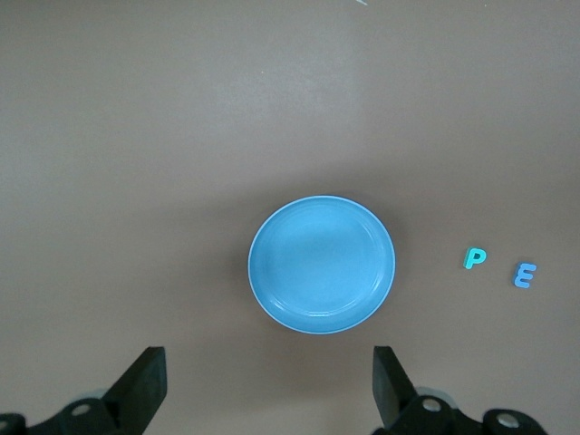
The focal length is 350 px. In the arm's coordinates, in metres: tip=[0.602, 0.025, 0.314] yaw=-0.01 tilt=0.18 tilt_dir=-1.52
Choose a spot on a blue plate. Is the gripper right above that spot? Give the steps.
Blue plate: pixel (321, 262)
Going straight down, the gripper lands at: (282, 210)
Error right in the image ≈ 0.053 m
Error up in the image ≈ -0.081 m
Image right, in the arm's axes = (cos(yaw), sin(yaw)) = (cos(-0.01), sin(-0.01)) = (1.000, -0.010)
Image up, in the arm's axes = (-sin(yaw), cos(yaw)) = (0.010, 1.000)
Move = error right × image right + error up × image up = 0.053 × (1.000, -0.010) + (-0.081) × (0.010, 1.000) = (0.052, -0.082) m
Goal = tip + move = (0.602, 0.025) + (0.052, -0.082) = (0.654, -0.057) m
Length of the move = √(0.052² + (-0.082)²) = 0.097 m
Lined up (within 0.02 m)? 0.097 ≥ 0.02, so no
